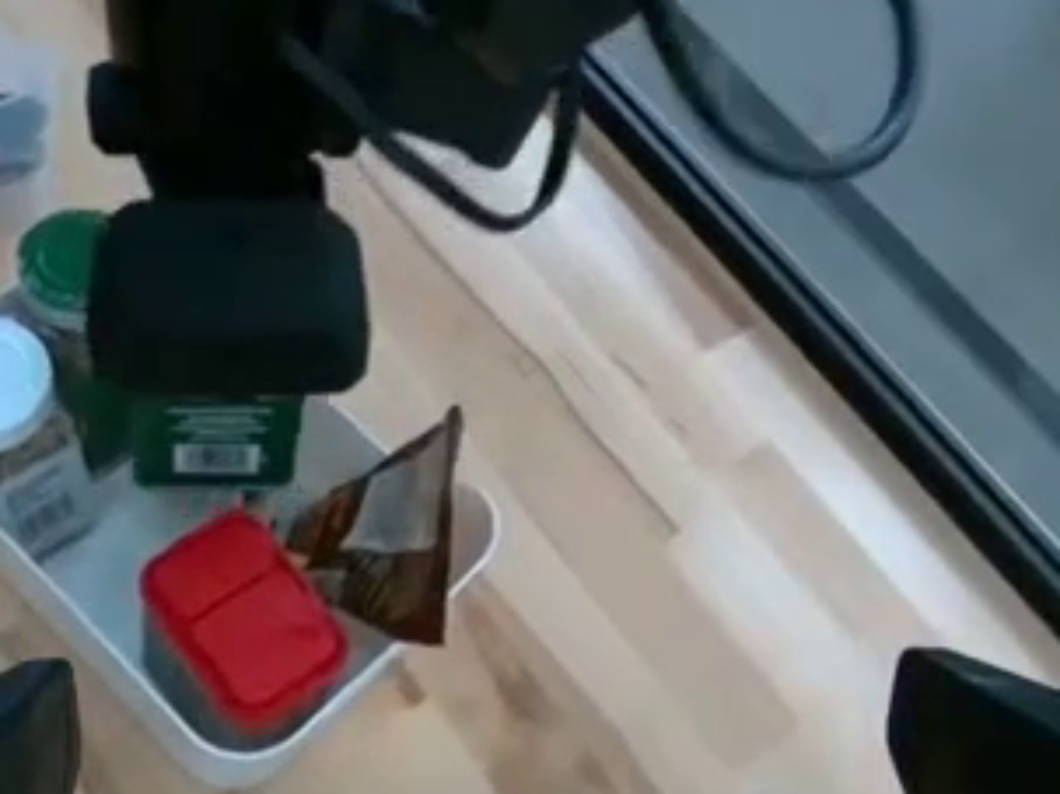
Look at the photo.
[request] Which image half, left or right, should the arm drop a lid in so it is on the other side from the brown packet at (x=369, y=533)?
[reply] right
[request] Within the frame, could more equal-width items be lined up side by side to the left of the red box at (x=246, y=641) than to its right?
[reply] no
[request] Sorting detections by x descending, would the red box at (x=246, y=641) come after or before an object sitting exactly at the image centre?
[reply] after
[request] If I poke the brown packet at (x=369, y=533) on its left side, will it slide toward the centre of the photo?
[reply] yes
